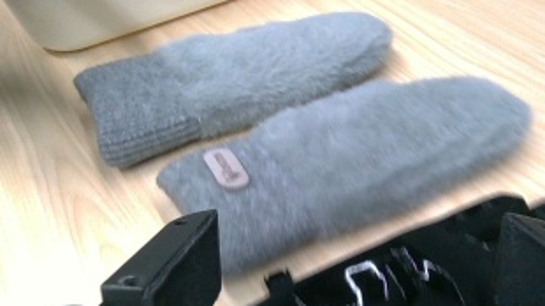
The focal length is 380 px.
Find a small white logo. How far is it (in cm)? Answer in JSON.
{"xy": [227, 171], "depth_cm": 20.0}
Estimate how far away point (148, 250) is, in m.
0.077
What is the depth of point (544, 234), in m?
0.083
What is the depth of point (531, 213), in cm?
20.8
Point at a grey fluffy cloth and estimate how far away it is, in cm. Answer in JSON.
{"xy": [181, 94], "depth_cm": 24.7}
